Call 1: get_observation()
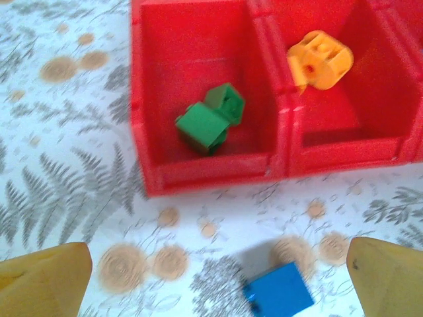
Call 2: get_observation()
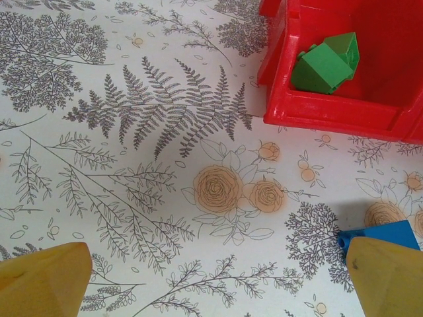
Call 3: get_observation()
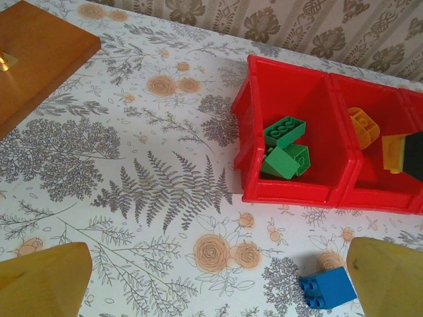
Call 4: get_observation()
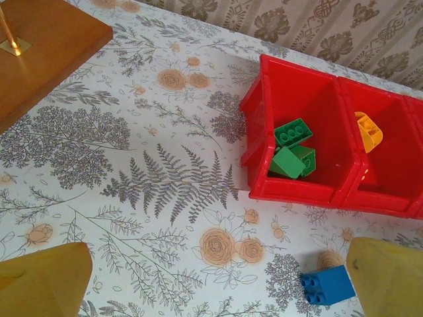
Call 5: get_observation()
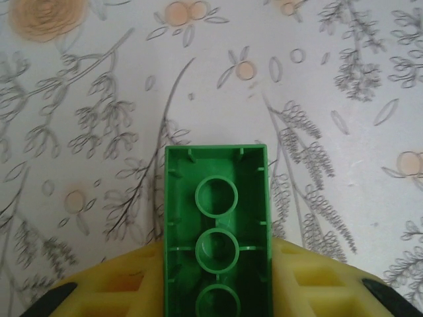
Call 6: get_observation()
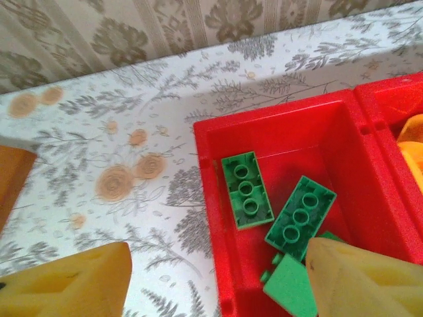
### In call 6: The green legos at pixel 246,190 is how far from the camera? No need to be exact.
23 cm

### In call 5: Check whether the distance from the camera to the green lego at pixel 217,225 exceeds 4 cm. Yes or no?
yes

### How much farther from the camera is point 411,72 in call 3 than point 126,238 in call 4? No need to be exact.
30 cm

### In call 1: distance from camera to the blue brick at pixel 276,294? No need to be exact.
19 cm

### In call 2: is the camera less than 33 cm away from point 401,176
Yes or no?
yes

